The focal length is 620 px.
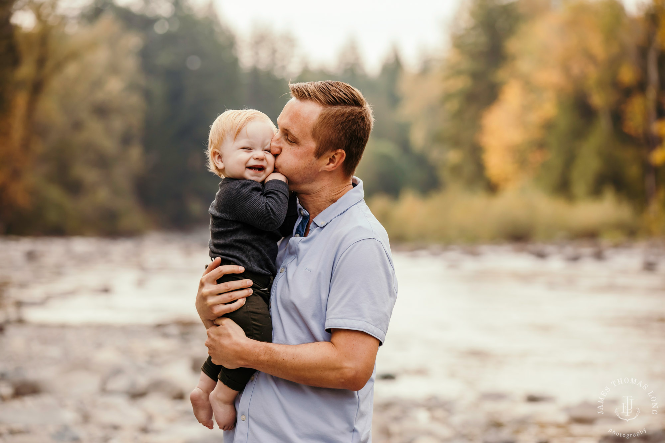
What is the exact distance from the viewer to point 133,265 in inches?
740

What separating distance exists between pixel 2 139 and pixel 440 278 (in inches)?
778

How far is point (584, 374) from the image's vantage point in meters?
7.37

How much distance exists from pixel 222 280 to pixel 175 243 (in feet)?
96.2

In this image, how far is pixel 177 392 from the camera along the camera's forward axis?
6.08 metres

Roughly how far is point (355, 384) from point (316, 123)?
0.86 metres

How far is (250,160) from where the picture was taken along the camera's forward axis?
89.7 inches

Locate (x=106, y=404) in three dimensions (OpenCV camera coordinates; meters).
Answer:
(-2.03, 1.65, 5.61)

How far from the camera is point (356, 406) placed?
203 cm

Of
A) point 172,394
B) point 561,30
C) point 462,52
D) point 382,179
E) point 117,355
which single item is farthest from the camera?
point 382,179

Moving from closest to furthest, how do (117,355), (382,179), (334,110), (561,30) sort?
(334,110) < (117,355) < (561,30) < (382,179)

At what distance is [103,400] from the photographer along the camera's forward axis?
225 inches

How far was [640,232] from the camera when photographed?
2519 centimetres

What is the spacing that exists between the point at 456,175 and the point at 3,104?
26124 millimetres

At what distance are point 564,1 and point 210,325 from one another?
30.2 m

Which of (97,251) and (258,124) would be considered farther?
(97,251)

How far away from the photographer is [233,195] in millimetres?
2211

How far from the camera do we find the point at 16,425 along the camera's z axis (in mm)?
4922

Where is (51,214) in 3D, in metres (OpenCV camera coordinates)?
(-13.56, -0.32, 30.03)

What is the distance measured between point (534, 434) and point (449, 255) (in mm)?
17566

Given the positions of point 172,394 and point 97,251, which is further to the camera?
point 97,251

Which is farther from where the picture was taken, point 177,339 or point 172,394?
point 177,339

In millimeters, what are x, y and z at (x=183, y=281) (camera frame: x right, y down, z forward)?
(-3591, 1461, 15008)
